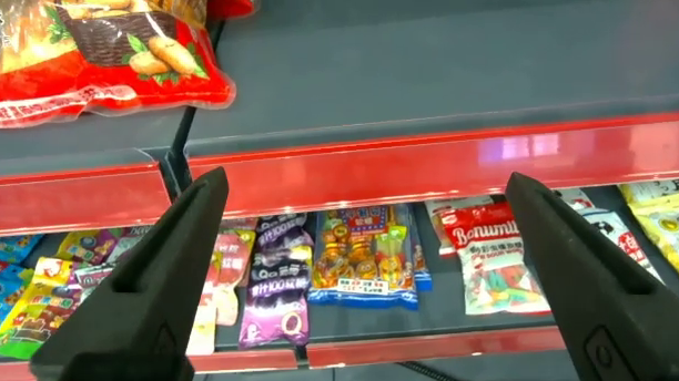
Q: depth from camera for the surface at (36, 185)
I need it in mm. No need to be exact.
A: Around 214 mm.
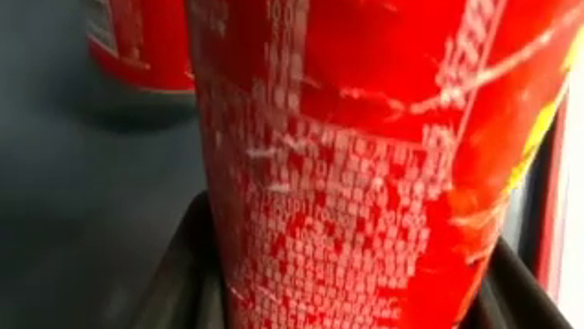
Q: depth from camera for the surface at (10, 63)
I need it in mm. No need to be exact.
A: Around 272 mm.
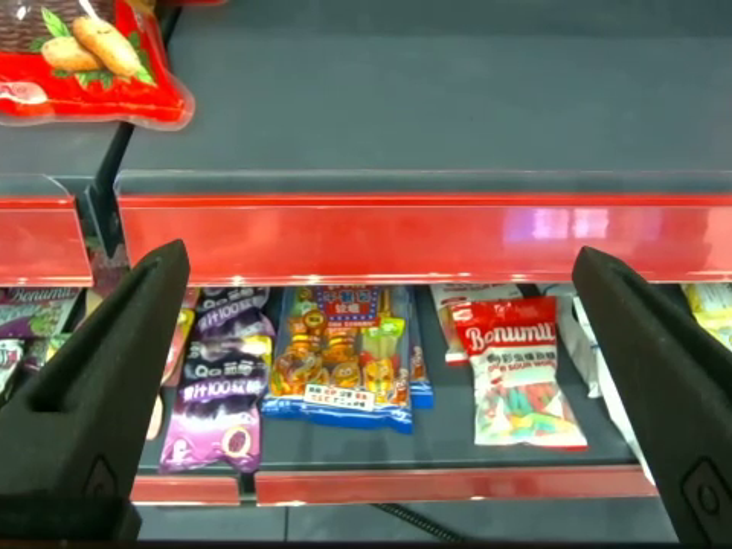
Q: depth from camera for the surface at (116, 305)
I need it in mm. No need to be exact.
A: Around 96 mm.
